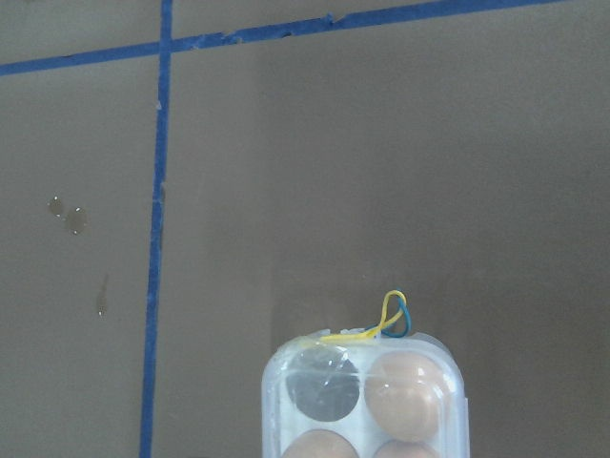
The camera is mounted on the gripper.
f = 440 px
camera to point <223, 232> distance pls
Answer: About 30.8 centimeters.
Work out how far point <78, 183> is from the camera's viewpoint.
Answer: About 35.0 centimeters.
Which sits in front relative to the camera, point <112, 157> or point <300, 118>?
Answer: Point <300, 118>.
Is point <279, 195> farther from the camera than point <551, 119>, or is it the other way around?
Answer: Point <279, 195>.
